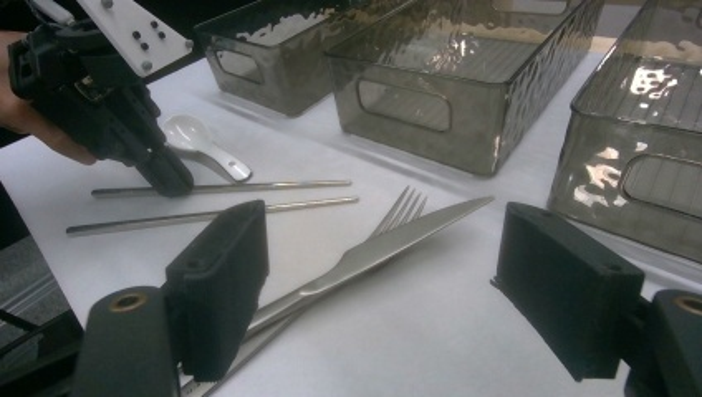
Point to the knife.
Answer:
(398,240)

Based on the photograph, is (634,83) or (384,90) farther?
(634,83)

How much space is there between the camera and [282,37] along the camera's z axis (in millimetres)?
498

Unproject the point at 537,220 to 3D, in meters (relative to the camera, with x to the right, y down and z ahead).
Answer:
(0.044, 0.005, 0.084)

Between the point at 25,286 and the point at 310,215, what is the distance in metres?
1.45

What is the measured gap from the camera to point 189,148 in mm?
350

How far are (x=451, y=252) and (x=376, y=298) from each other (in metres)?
0.06

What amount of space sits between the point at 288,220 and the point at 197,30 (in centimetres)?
27.9

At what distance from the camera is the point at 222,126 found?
1.278 feet

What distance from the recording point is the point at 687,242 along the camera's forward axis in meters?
0.19

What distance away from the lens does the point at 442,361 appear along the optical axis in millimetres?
179

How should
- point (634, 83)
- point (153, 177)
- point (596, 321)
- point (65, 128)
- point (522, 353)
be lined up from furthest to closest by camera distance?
point (634, 83)
point (153, 177)
point (65, 128)
point (522, 353)
point (596, 321)

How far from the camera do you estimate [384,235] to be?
22.1 centimetres

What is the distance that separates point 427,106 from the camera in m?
0.26

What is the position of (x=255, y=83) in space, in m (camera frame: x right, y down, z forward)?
(-0.102, -0.124, 0.386)

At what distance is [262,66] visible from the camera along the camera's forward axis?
0.36 meters

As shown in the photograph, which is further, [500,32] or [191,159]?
[500,32]

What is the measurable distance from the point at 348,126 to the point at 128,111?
0.18 meters
